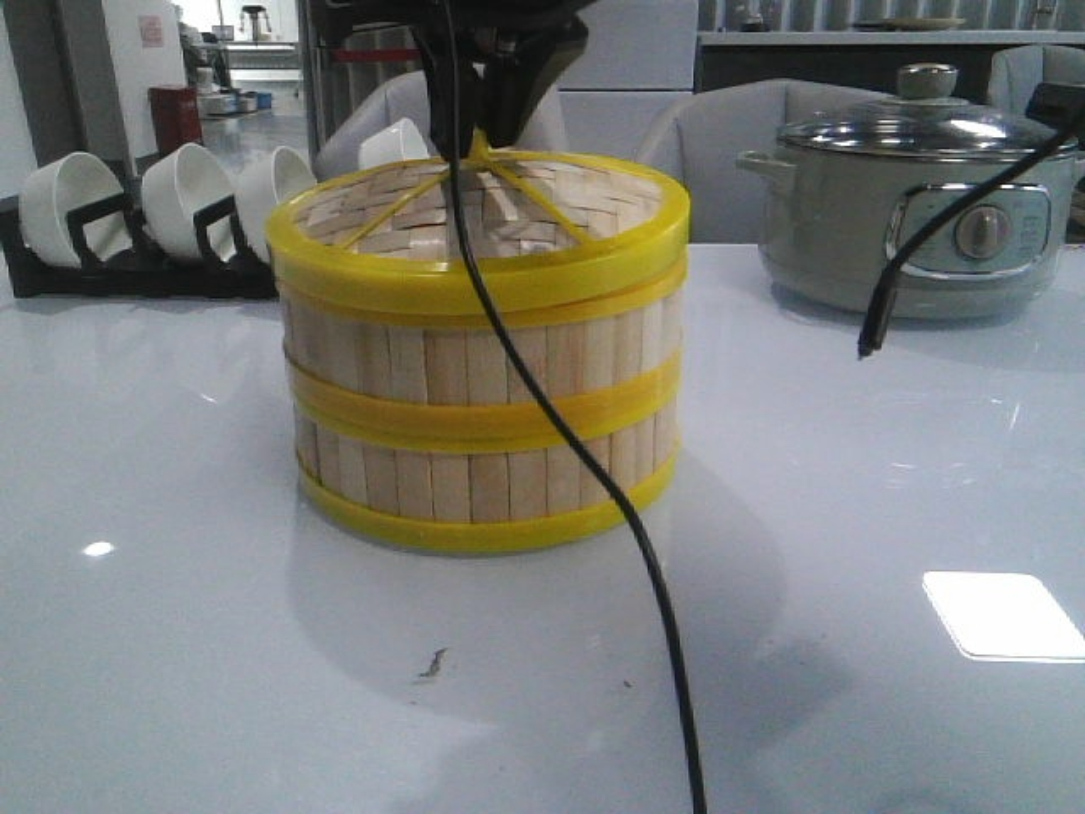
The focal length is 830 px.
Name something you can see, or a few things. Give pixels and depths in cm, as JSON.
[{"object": "glass pot lid", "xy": [928, 116], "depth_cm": 69.8}, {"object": "grey electric cooking pot", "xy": [848, 187], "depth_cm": 65.9}, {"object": "black bowl rack", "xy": [117, 256], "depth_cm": 84.4}]
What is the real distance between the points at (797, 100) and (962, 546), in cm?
85.7
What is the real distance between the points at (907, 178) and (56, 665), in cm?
62.3
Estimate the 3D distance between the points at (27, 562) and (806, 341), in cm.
55.9
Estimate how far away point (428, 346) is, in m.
0.362
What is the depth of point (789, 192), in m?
0.703
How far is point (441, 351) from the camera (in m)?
0.362
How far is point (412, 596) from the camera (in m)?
0.378
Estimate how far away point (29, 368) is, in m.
0.634
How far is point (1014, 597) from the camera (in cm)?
37.3
